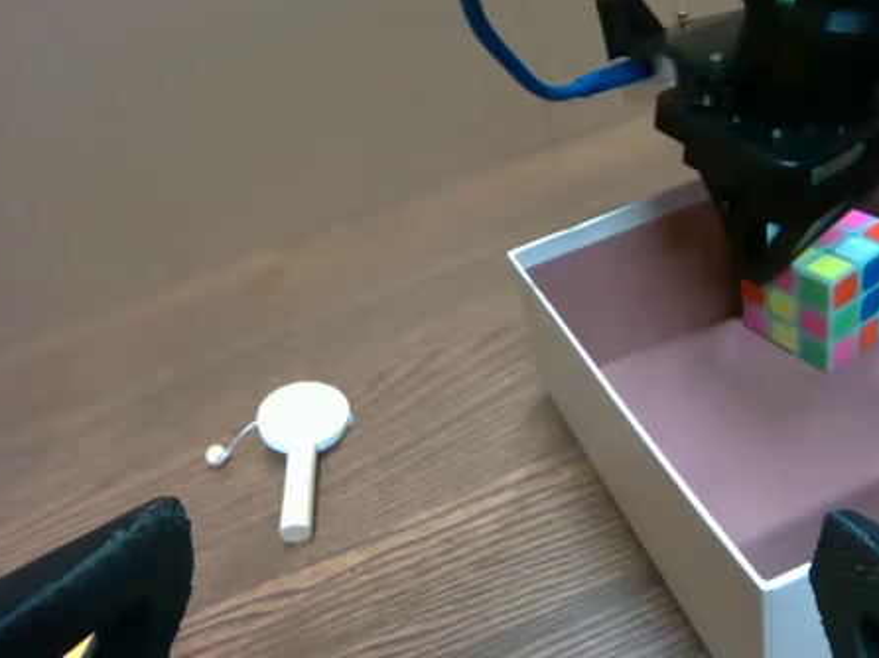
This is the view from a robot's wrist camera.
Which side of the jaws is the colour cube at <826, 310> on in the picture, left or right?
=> Right
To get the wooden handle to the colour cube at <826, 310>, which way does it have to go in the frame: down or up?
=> Up
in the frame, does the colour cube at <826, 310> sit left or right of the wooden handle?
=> Right
